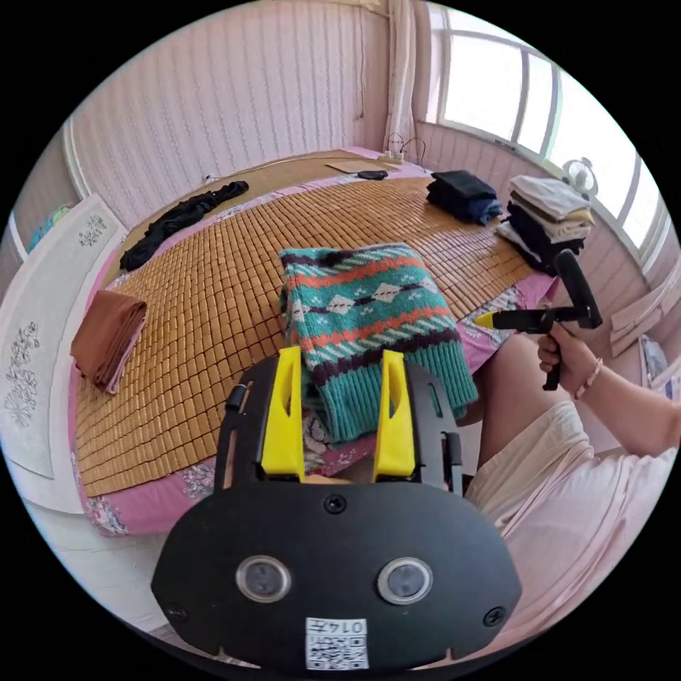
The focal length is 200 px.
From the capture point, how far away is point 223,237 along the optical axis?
58.0cm

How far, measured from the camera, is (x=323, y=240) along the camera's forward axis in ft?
1.766

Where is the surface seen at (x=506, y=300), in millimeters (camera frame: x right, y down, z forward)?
(463, -129, 437)

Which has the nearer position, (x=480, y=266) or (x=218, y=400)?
(x=218, y=400)

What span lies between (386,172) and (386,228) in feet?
2.213

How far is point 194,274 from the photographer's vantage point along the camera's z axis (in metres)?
0.486

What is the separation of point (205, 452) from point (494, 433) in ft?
1.743

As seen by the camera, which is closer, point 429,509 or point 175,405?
point 429,509

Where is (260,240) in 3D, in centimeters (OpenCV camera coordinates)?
(-25.7, -33.4, 54.9)

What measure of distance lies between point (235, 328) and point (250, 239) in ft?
1.188

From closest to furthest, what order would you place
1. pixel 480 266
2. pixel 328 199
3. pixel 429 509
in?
pixel 429 509 < pixel 480 266 < pixel 328 199

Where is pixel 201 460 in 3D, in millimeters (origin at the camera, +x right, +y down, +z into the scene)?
(-250, 203, 266)

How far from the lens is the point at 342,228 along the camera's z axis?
0.572 metres

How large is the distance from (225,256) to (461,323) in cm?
67.4

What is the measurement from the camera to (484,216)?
0.609m

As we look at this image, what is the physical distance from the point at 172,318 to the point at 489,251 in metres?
1.002

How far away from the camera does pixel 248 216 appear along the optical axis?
652 millimetres

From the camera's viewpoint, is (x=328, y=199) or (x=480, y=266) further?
(x=328, y=199)

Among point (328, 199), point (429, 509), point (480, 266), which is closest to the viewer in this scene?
point (429, 509)

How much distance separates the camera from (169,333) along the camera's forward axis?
0.392 meters

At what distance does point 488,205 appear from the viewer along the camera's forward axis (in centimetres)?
57.5

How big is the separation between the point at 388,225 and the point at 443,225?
22.2cm

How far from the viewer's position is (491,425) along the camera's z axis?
0.312 metres
